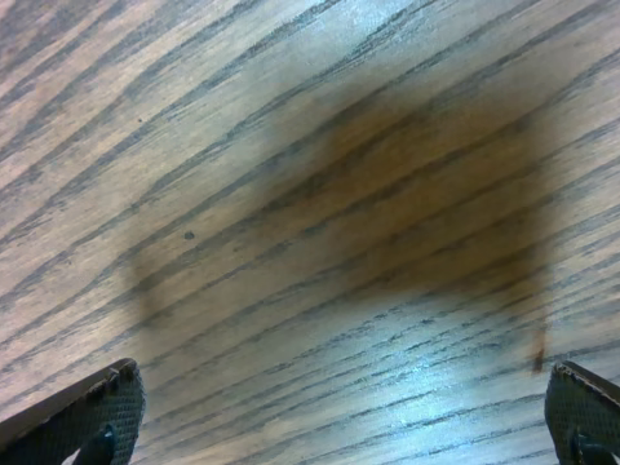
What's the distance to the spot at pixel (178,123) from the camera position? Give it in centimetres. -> around 9.6 cm
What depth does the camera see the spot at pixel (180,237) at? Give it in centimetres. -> around 10.4 cm
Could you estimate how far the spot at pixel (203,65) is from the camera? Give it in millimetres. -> around 92 mm
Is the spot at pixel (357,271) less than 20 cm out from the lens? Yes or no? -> yes
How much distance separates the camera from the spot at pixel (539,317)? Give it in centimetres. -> around 9.5 cm
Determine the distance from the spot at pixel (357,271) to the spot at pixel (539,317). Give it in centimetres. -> around 4.4 cm
